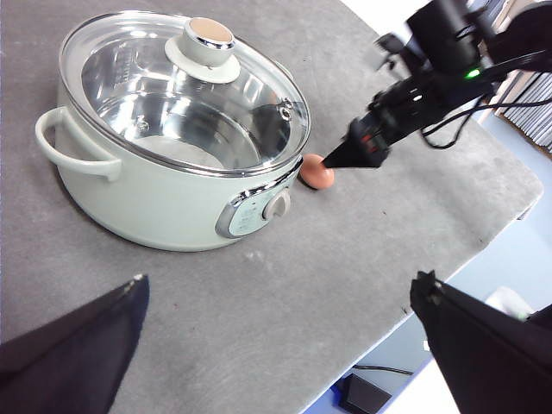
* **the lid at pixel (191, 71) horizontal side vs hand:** left
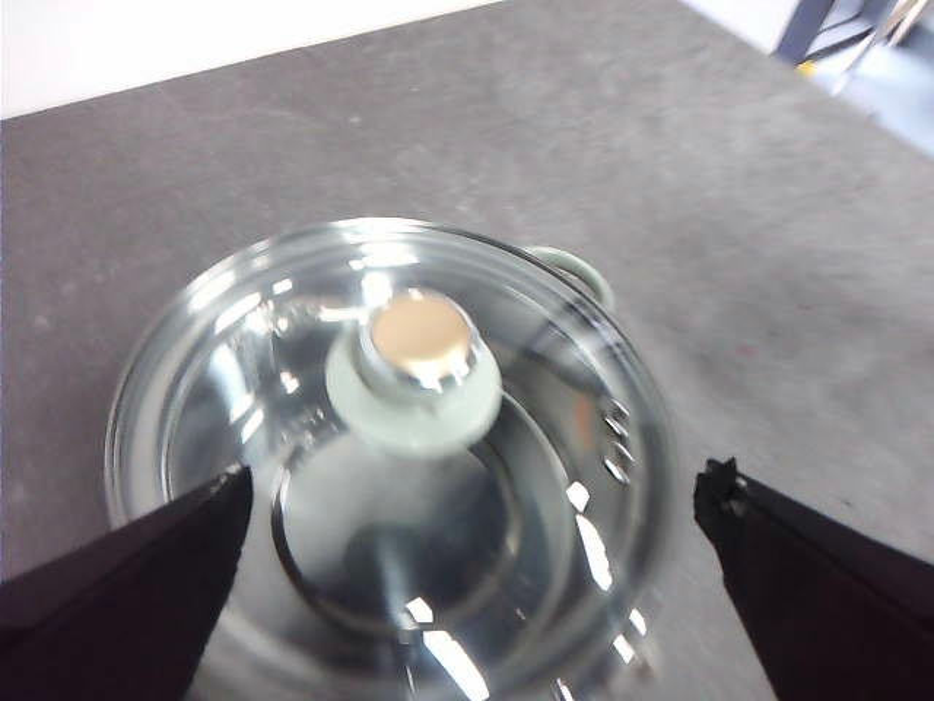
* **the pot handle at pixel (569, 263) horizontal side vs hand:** right
